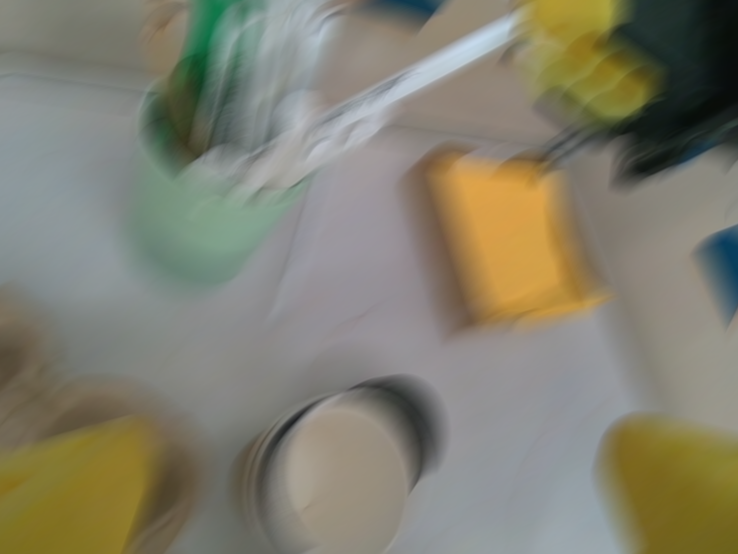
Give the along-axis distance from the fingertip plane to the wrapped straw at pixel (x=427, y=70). ~152 millimeters
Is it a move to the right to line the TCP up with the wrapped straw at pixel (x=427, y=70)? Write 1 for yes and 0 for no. 1
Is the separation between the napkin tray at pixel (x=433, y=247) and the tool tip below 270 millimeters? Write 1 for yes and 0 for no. 0
